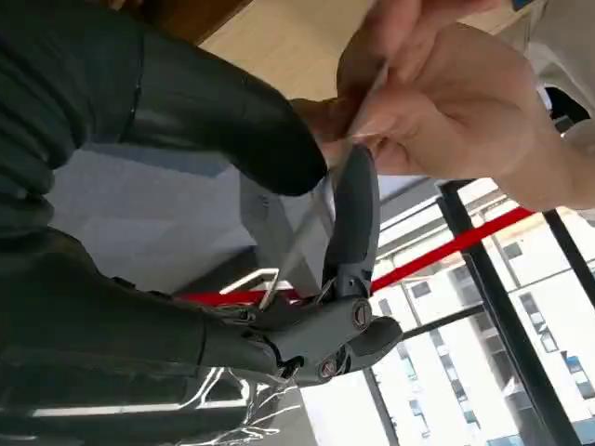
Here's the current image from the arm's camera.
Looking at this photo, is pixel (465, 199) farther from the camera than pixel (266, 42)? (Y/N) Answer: Y
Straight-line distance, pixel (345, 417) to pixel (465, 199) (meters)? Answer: 2.15 m
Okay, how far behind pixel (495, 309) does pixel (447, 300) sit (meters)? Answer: 0.55 m
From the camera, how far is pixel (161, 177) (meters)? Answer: 1.96 m
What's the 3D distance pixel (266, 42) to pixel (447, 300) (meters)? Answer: 3.62 m
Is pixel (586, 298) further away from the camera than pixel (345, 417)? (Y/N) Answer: N
